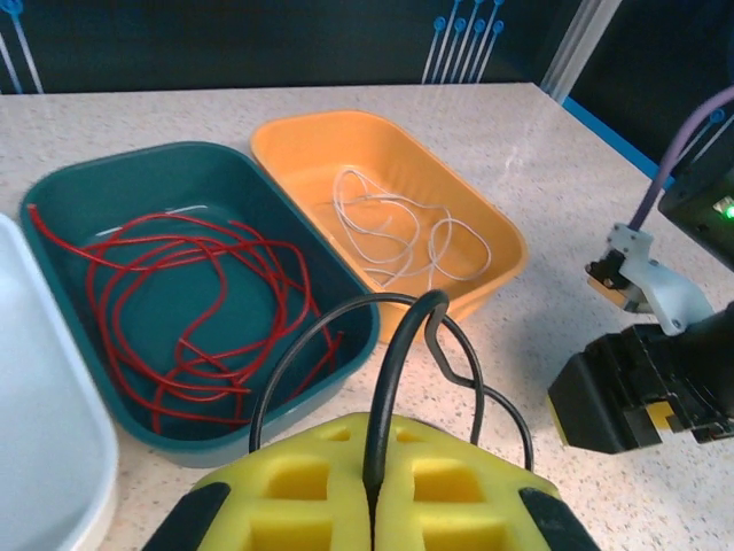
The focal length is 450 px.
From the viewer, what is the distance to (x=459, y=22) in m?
0.642

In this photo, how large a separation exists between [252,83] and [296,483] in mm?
590

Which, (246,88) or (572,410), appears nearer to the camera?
(572,410)

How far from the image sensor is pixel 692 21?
61.7cm

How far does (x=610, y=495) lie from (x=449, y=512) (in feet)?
1.057

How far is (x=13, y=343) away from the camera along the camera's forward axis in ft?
0.946

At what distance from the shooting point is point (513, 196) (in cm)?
53.0

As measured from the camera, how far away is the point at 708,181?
7.68 inches

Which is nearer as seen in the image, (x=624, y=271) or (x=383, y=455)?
(x=383, y=455)

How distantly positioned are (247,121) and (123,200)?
0.694 feet

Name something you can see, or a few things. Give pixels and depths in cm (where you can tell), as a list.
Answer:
- teal tray (69, 195): 32.0 cm
- whitish cable (396, 235)
- orange tray (505, 246): 38.6 cm
- red cable (221, 287)

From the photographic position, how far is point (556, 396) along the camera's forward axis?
288 mm

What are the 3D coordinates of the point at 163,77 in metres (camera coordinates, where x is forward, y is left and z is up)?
(0.521, 0.240, 0.232)

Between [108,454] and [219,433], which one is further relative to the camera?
[219,433]

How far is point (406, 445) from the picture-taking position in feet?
0.245

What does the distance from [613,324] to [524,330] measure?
0.325 feet

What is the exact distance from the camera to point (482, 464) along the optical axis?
6.9cm

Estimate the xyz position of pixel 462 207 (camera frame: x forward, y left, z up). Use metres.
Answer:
(0.415, -0.089, 0.063)
